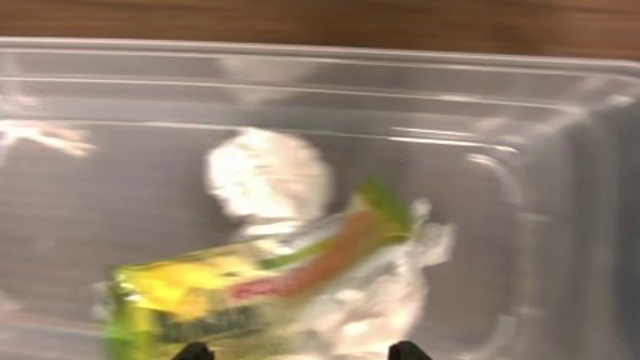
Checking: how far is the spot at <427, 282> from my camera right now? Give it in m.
I'd estimate 0.242 metres.
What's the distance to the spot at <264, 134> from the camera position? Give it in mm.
The camera is 230 millimetres from the spot at <264, 134>.
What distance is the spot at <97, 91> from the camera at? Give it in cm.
Looks like 26.0 centimetres.
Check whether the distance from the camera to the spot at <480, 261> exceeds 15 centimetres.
Yep.
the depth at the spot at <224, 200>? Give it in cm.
About 23.3 centimetres from the camera.
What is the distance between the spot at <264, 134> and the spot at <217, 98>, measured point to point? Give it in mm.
It's about 49 millimetres.
